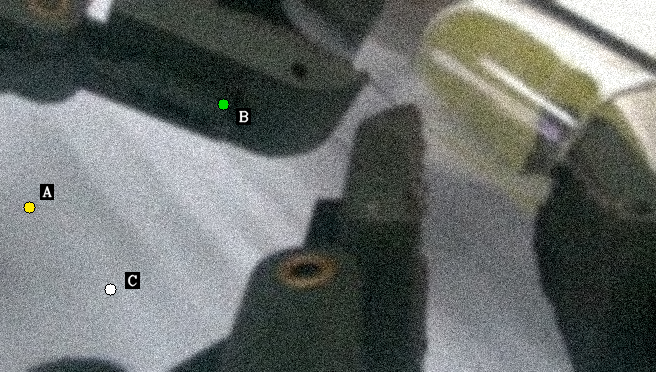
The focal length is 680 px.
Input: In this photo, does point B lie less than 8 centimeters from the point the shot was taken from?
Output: no
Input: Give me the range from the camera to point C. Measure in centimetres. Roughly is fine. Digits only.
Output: 20
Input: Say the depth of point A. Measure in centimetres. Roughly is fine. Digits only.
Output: 23
